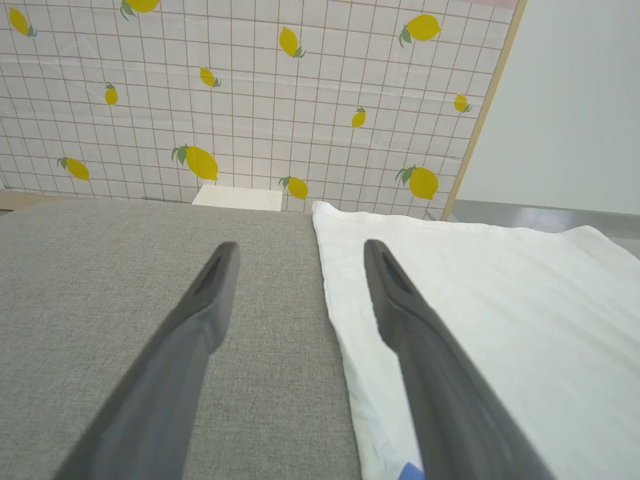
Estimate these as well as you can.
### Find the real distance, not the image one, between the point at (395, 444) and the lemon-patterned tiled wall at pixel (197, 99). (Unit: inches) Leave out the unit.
31.3

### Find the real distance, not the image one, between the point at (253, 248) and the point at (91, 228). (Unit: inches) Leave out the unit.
6.9

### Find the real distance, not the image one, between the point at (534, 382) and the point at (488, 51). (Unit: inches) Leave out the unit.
30.0

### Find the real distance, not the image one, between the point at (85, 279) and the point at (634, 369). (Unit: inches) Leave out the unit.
16.5

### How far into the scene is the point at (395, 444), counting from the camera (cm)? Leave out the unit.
17.8

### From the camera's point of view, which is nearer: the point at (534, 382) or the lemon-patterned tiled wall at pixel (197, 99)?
point at (534, 382)

